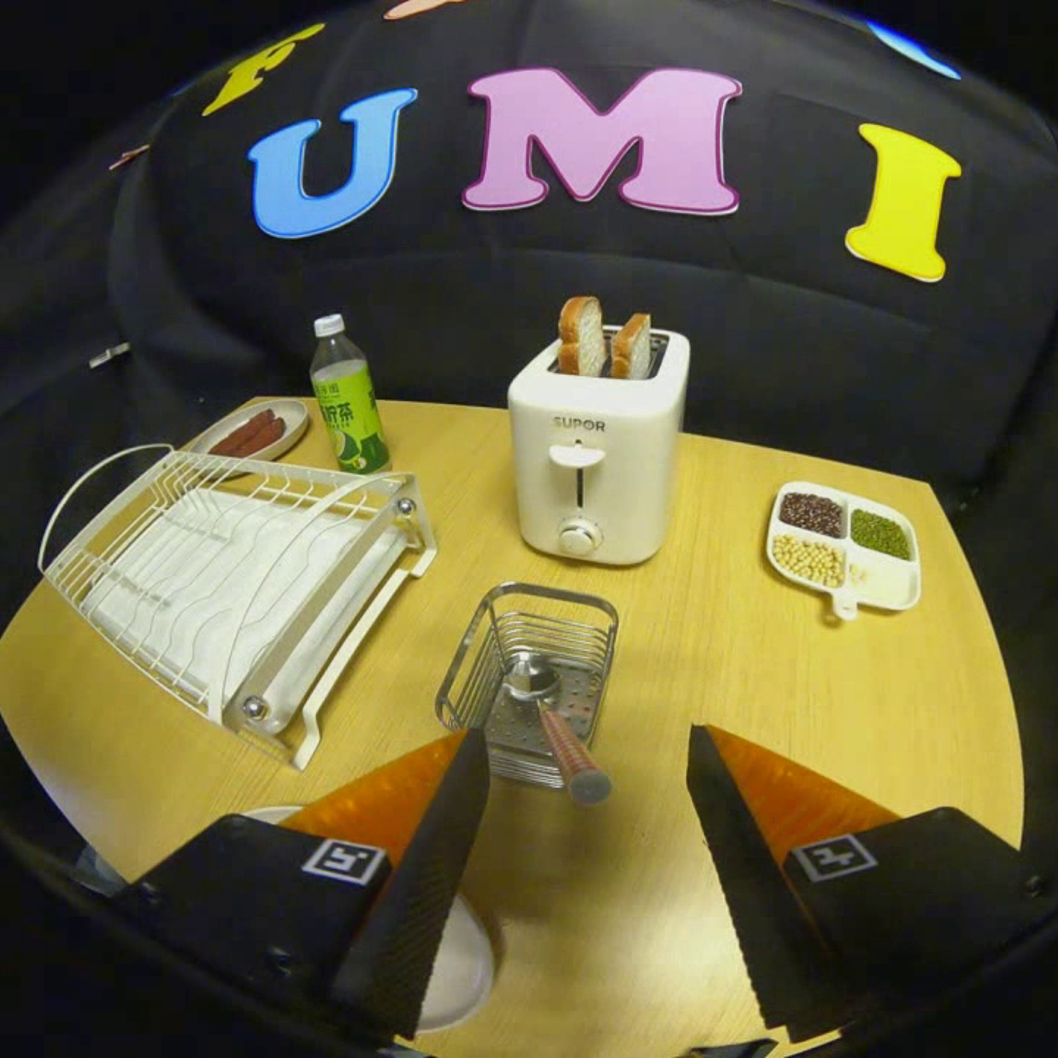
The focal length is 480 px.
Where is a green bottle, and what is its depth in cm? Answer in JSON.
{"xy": [340, 365], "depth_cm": 37.7}
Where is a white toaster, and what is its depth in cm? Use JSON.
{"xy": [594, 423], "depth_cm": 29.4}
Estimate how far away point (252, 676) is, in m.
0.20
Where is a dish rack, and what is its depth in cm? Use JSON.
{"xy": [235, 570], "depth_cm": 35.0}
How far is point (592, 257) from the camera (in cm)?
49.9
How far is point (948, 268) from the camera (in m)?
0.41
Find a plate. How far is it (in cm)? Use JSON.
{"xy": [287, 409], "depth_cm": 58.6}
